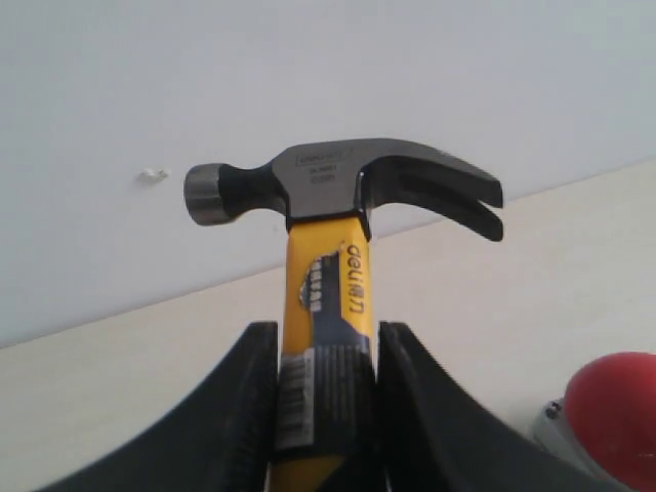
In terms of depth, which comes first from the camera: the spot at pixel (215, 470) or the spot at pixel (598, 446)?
spot at pixel (215, 470)
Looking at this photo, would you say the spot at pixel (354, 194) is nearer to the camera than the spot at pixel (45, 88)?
yes
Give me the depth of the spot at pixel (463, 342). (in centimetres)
40.2
